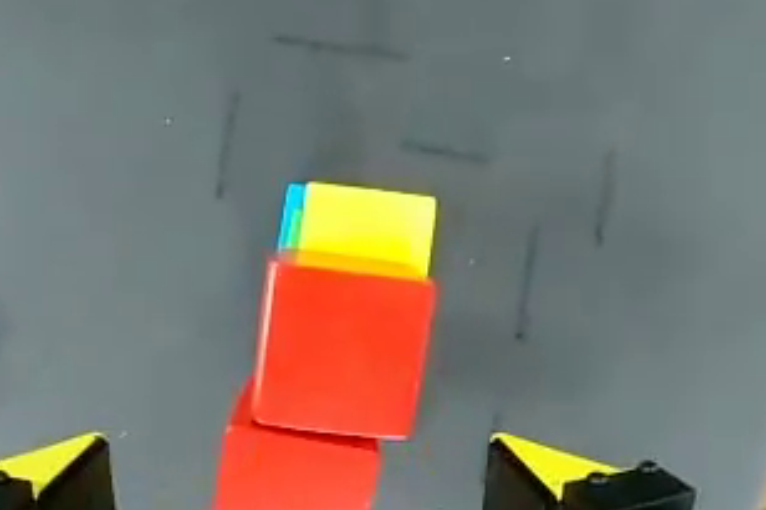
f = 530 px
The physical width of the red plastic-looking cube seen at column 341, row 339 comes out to 0.030 meters.
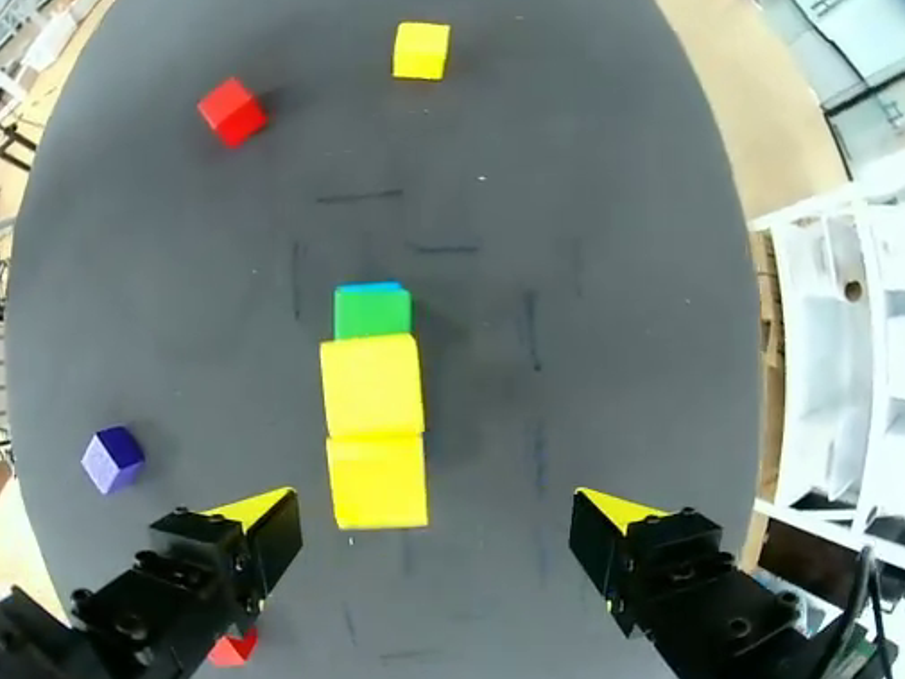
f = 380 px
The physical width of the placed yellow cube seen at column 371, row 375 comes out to 0.029 meters.
